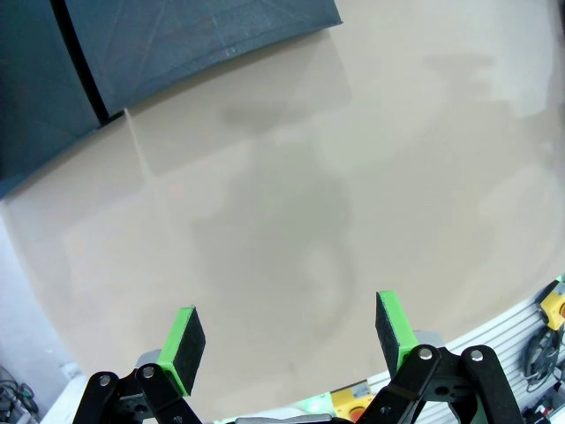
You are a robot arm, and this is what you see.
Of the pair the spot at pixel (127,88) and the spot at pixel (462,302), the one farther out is the spot at pixel (462,302).
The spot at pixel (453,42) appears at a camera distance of 29.2 centimetres.
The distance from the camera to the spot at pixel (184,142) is 31.0 centimetres.
